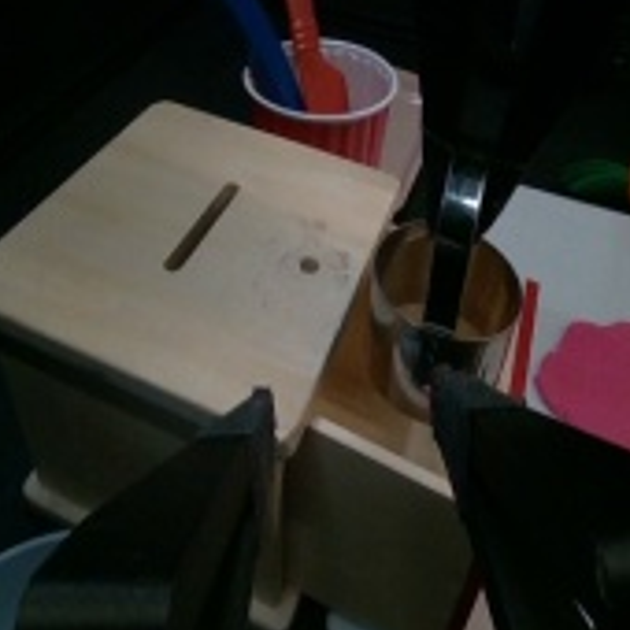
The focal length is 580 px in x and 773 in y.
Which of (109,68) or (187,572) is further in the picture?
(109,68)

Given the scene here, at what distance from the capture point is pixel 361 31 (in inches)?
23.24

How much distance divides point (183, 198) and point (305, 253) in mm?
53

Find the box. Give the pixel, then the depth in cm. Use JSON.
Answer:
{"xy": [187, 253], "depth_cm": 21.0}

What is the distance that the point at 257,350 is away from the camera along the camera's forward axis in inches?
7.10

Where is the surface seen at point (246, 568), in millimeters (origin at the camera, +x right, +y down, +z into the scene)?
(-14, 38, 118)

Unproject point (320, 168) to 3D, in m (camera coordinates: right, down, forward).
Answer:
(0.003, -0.046, 0.245)

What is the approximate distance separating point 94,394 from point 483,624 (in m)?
0.164

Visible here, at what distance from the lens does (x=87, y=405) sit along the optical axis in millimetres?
197

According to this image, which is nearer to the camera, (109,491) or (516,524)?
(516,524)

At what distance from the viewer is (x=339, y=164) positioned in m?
0.247

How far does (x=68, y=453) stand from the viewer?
220mm

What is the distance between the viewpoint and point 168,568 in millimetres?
76

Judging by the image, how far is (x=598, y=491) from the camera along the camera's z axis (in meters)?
0.082

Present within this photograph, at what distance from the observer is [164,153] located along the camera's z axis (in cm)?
24.2

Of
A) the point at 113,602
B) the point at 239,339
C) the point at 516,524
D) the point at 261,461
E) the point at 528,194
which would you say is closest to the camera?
the point at 113,602

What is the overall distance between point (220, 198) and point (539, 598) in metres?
0.161

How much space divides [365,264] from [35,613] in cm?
15.3
